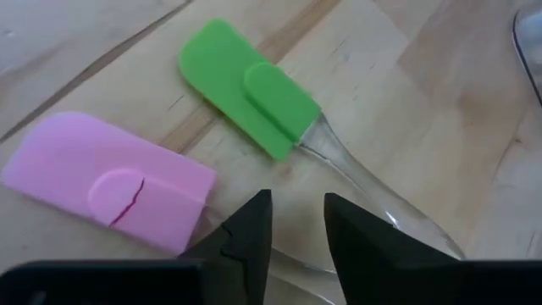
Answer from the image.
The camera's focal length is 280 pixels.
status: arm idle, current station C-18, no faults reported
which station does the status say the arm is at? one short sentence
the arm is at station C-18.
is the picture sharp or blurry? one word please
blurry
Of the two, pixel (x=342, y=161) and pixel (x=12, y=229), which one is farther back? Tell me briefly.
Pixel (x=342, y=161).
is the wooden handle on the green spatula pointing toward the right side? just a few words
yes, but it's clear, not wooden
i need the depth for pixel (x=468, y=252)
Tell me briefly.
Maybe 130 mm.
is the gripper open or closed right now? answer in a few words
open, with a gap between the fingers
is the small pink spatula at (x=110, y=182) more distant from the lens than pixel (x=254, y=24)
No.
the depth at the small green spatula at (x=246, y=89)? Tell me briefly.
101 mm, roughly.
